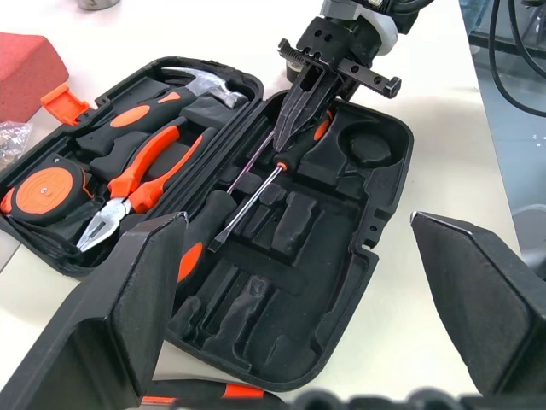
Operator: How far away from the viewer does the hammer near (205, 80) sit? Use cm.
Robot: Looks like 34.2 cm.
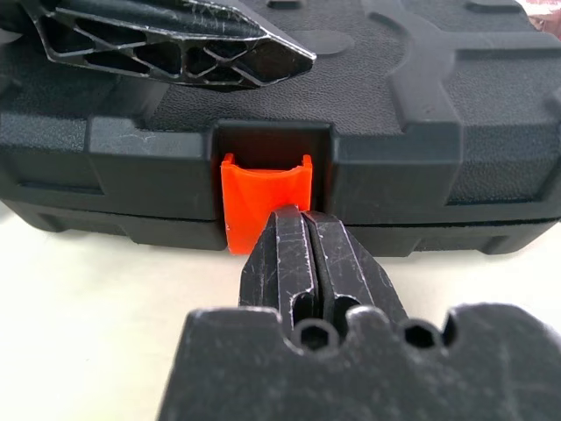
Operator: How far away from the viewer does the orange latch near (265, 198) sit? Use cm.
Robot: Looks like 10.0 cm.
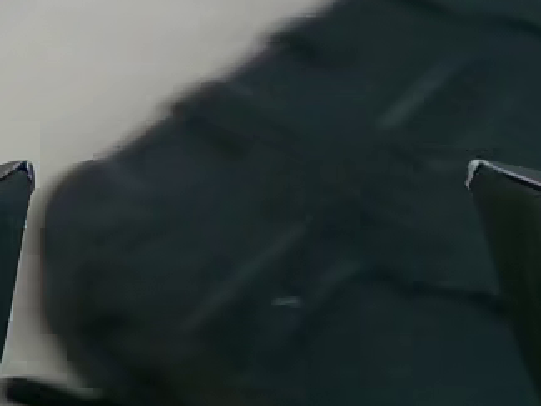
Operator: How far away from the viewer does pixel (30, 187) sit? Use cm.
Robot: Looks like 10.1 cm.
